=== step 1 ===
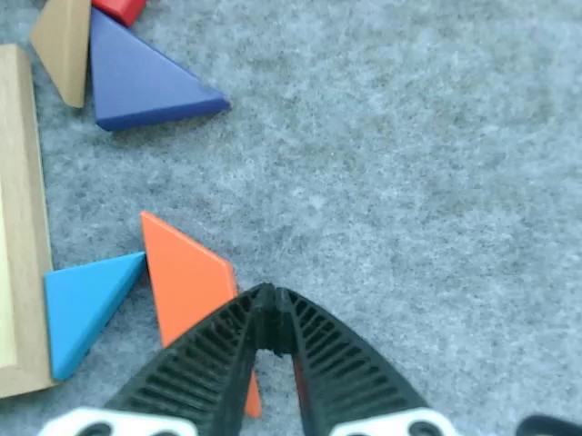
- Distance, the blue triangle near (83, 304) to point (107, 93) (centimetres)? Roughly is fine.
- 7 centimeters
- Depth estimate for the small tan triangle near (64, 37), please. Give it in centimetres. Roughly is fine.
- It's roughly 14 centimeters from the lens.
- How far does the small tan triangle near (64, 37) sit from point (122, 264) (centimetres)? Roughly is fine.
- I'd say 8 centimeters.
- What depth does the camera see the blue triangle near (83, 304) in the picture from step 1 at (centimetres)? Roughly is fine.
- Roughly 13 centimeters from the viewpoint.
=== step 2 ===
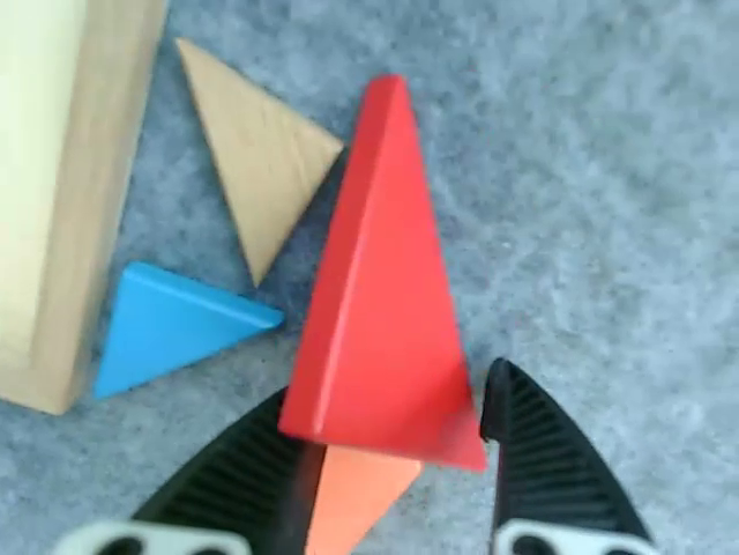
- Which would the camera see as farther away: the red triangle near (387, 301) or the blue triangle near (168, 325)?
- The blue triangle, I'd say.
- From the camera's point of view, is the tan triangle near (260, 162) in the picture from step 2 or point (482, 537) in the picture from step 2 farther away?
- Looks like point (482, 537) in the picture from step 2.
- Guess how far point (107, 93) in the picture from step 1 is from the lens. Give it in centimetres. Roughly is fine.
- I'd estimate 15 centimeters.
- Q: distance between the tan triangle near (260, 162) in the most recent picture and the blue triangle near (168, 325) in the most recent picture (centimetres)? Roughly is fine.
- Roughly 4 centimeters.
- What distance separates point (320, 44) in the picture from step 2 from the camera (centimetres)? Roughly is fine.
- 10 centimeters.
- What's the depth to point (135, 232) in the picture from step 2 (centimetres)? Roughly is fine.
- 11 centimeters from the camera.
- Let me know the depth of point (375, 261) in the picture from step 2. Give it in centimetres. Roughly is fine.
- The camera is 9 centimeters from point (375, 261) in the picture from step 2.
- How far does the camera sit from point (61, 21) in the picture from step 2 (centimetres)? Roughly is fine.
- Looks like 10 centimeters.
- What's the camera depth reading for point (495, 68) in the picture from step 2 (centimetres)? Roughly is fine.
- Point (495, 68) in the picture from step 2 sits about 10 centimeters away.
